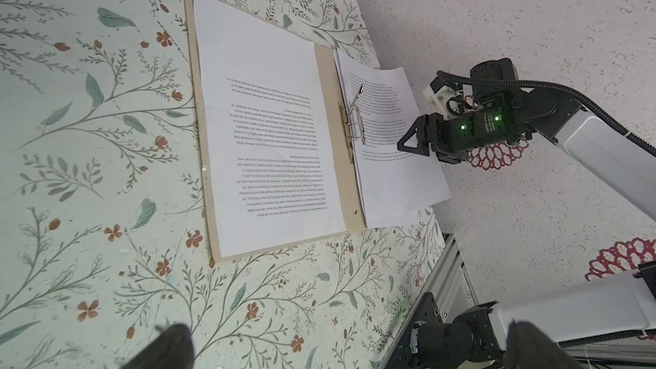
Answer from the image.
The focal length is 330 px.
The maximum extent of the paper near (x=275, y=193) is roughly 298 millimeters.
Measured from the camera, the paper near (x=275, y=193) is 421 millimeters away.
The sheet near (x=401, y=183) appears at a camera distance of 689 millimeters.
